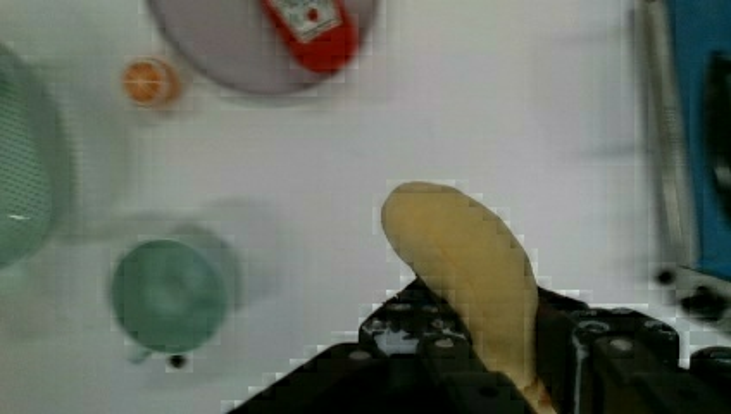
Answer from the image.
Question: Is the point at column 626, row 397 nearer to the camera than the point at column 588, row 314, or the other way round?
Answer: the point at column 626, row 397

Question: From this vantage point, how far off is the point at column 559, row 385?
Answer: 5.4 inches

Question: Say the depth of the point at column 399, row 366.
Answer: 4.4 inches

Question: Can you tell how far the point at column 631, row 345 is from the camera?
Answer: 4.5 inches

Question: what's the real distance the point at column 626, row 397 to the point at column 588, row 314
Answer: 1.3 inches

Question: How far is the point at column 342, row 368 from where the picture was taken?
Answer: 4.0 inches

